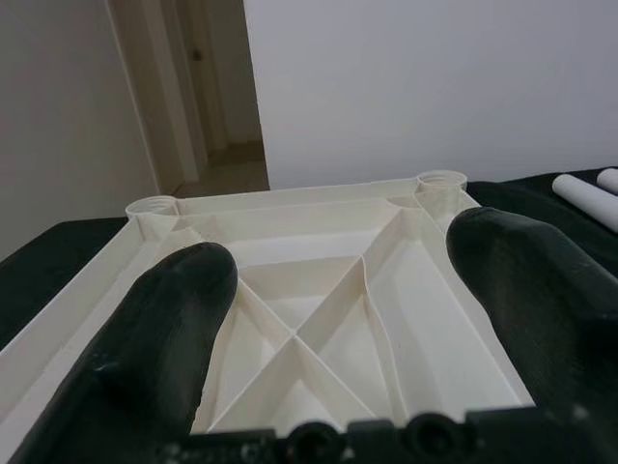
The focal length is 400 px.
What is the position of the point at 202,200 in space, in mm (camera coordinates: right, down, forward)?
(-119, -32, 426)

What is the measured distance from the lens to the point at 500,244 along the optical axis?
8.0 centimetres

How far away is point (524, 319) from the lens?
73 mm

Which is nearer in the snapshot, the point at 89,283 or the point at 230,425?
the point at 230,425

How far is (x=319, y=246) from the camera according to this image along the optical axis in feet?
1.276

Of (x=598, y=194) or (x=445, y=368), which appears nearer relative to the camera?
(x=445, y=368)

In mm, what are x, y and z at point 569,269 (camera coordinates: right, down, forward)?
(42, 6, 65)

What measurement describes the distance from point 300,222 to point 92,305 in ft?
0.711

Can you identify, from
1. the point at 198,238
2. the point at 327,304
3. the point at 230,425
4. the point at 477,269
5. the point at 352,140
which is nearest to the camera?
the point at 477,269

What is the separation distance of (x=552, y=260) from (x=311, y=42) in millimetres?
484

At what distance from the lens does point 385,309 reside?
11.28 inches

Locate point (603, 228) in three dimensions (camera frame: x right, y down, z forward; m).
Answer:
(0.296, -0.002, 0.400)

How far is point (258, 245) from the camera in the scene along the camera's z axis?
1.319ft

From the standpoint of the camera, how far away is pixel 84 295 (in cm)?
29.0

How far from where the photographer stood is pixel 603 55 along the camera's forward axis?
1.698 feet

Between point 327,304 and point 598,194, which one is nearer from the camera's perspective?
point 327,304

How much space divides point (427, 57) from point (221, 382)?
18.14 inches

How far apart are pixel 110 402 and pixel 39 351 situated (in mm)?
225

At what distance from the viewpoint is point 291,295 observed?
1.016 ft

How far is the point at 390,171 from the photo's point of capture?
22.39 inches

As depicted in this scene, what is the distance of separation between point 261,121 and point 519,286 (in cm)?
49.0

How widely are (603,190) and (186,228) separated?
440 millimetres

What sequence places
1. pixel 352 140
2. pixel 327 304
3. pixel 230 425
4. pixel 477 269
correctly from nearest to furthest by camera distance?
1. pixel 477 269
2. pixel 230 425
3. pixel 327 304
4. pixel 352 140
